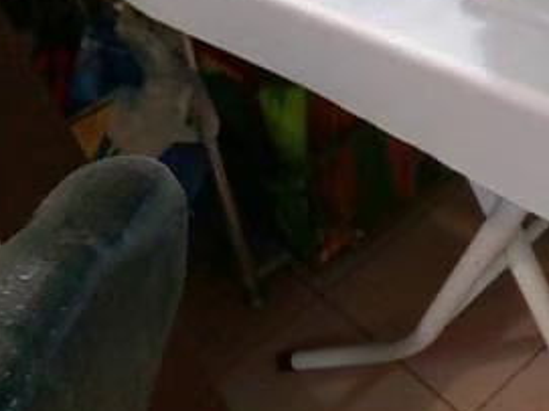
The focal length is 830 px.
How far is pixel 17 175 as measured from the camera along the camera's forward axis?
45.7 centimetres

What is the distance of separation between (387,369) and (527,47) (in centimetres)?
82.9

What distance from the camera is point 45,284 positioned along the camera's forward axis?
0.071m

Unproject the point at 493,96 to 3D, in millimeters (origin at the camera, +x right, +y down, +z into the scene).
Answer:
(60, -30, 218)

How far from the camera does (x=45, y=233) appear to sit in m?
0.077

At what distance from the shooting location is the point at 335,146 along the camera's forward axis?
99.1 centimetres

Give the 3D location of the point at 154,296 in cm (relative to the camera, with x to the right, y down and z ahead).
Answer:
(-1.3, 1.0, 9.2)

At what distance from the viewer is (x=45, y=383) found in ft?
0.216

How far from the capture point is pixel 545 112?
8.04 inches

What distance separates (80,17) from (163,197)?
859 mm

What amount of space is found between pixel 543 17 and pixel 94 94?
0.684m

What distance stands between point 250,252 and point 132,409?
3.329ft

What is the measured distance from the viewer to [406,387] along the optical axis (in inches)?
38.73

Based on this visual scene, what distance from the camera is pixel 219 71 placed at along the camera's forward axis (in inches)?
37.27

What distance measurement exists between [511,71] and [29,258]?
0.556 ft

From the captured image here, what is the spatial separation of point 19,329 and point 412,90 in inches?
7.83

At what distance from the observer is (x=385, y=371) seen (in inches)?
39.65

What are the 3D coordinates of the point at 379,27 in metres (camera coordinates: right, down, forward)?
(0.033, -0.056, 0.250)
